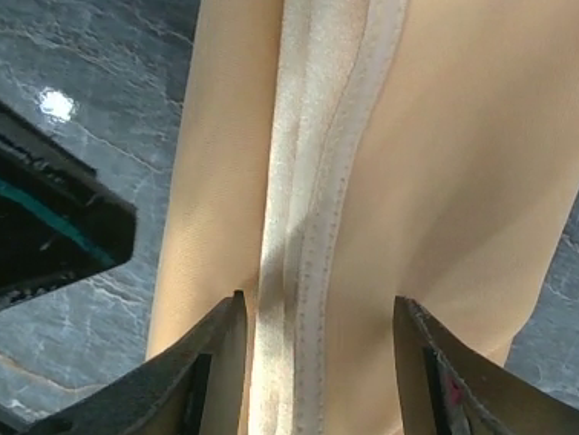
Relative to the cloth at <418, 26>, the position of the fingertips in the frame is lower.
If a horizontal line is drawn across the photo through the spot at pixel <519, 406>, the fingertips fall above it.
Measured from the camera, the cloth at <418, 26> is 13.0 cm away.
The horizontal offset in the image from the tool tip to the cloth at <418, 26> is 2.2 cm to the right.
